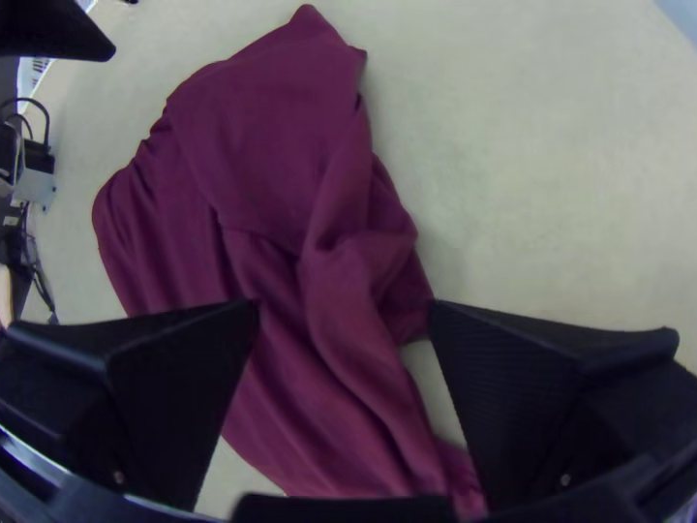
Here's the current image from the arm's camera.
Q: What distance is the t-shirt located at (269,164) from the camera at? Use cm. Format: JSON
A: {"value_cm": 18.3}
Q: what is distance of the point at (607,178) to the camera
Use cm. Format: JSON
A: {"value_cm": 17.3}
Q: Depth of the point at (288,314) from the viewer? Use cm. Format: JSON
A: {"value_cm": 17.8}
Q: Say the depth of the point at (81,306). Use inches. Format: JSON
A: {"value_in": 11.5}
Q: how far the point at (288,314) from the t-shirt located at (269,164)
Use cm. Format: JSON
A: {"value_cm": 8.6}
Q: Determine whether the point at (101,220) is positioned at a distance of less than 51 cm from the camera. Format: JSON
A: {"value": true}
